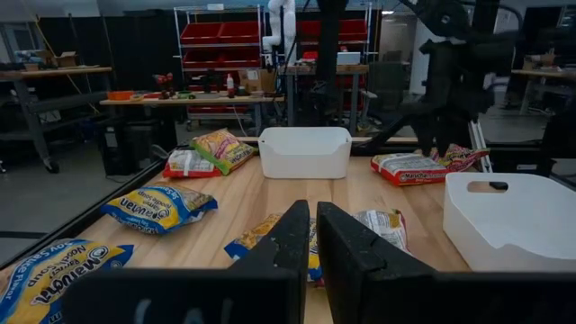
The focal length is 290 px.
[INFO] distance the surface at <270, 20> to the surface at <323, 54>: 2.22 m
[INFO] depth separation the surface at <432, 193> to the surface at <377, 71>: 2.84 m
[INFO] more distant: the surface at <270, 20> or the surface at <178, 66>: The surface at <178, 66>
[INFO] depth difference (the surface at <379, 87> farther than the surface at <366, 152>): 2.65 m
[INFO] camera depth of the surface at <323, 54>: 0.67 m
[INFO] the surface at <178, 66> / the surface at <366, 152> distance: 4.65 m
